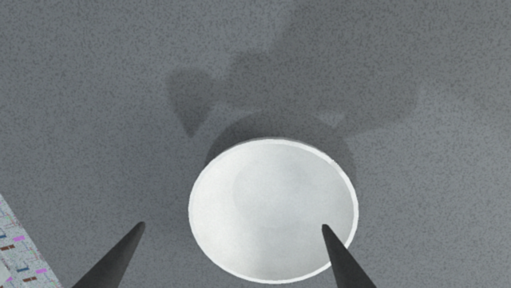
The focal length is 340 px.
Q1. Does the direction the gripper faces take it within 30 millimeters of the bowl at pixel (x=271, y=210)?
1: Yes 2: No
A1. 2: No

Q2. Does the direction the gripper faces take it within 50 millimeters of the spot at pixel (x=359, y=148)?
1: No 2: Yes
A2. 1: No

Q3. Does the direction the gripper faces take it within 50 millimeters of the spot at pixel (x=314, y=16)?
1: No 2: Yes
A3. 1: No

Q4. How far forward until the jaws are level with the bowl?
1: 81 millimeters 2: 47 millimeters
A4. 1: 81 millimeters

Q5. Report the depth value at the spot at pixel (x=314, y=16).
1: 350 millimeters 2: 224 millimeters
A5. 2: 224 millimeters

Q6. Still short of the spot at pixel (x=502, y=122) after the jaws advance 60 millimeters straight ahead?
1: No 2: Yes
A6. 2: Yes

